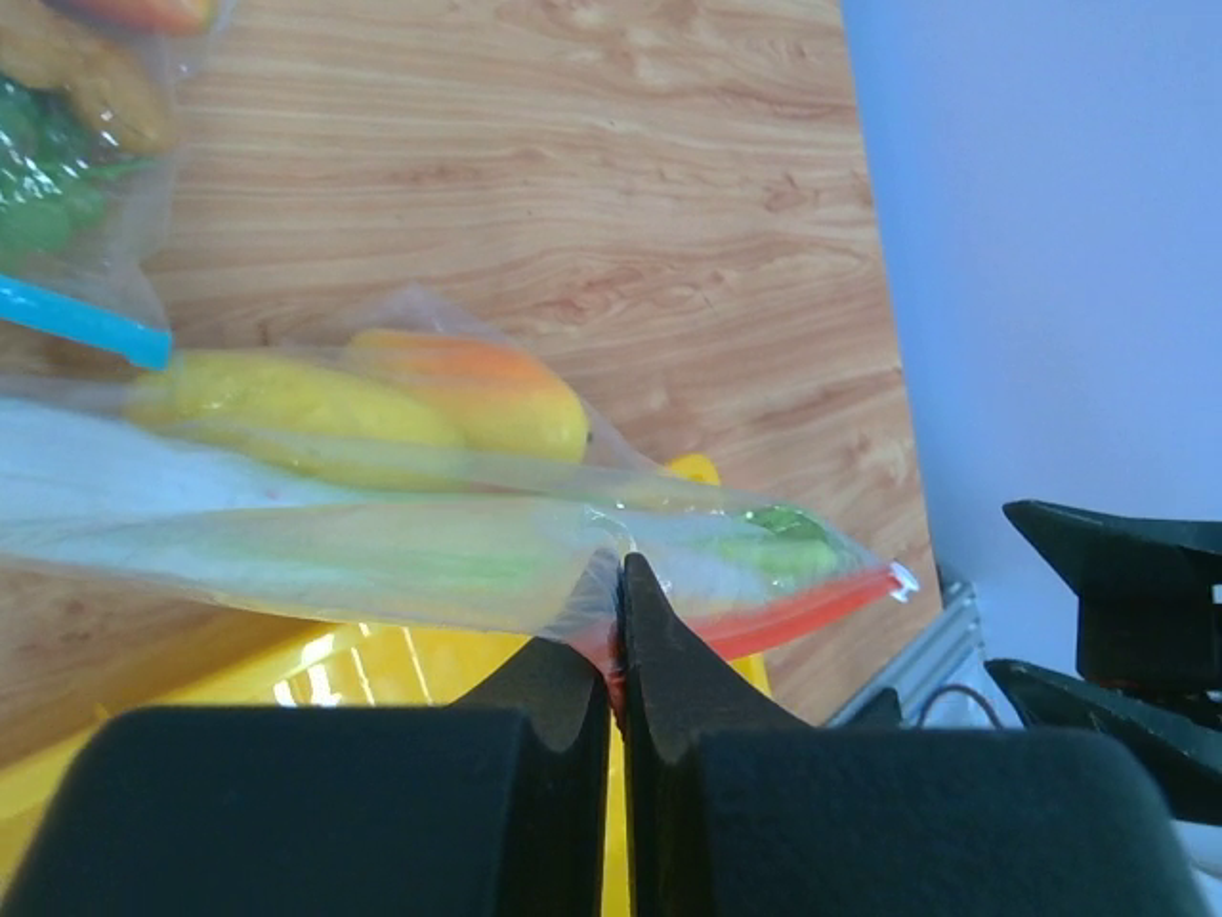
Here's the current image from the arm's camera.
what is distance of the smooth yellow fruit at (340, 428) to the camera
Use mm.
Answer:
That's 266 mm.
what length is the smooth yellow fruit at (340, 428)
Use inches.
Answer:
Estimated 4.6 in.
